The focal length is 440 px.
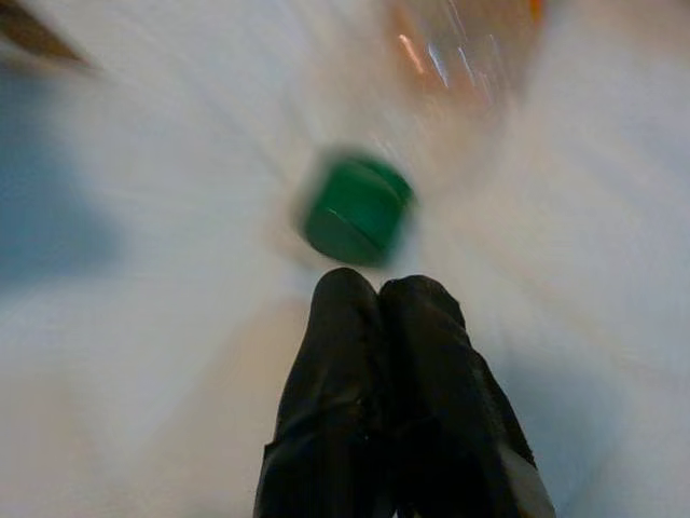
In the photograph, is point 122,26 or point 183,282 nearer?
point 183,282

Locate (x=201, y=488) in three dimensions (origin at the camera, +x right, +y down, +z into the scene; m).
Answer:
(-0.033, 0.055, 0.103)

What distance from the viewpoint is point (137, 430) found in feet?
0.36

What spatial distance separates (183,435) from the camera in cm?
10.8

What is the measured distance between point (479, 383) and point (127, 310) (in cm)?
10.0

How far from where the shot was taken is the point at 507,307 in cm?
12.4

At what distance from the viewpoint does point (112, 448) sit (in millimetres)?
107

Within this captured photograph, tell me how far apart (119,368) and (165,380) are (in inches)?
0.53

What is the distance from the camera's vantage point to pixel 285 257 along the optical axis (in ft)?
0.43

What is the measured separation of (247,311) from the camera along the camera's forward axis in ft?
0.40

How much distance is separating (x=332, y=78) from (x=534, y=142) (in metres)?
0.08

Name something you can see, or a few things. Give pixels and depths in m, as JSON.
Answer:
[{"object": "green cap", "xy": [357, 212], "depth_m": 0.118}]

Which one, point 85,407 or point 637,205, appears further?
point 637,205

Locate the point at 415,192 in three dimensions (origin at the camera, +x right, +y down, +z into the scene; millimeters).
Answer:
(24, -19, 141)

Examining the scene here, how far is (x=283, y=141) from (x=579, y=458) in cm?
12.7

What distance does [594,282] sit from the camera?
127 mm

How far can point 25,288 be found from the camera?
0.13 m

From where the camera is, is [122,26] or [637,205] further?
[122,26]
